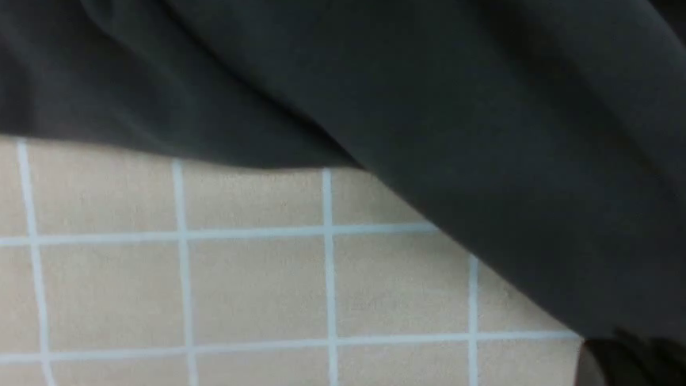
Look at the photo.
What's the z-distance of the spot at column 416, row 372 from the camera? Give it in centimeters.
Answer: 24.3
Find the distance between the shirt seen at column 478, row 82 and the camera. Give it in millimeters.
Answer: 203
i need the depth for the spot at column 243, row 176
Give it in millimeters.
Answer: 229
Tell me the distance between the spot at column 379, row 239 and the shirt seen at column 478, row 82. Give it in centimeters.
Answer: 6.2
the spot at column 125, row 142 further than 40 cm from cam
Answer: no
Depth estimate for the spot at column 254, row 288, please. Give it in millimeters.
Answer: 237
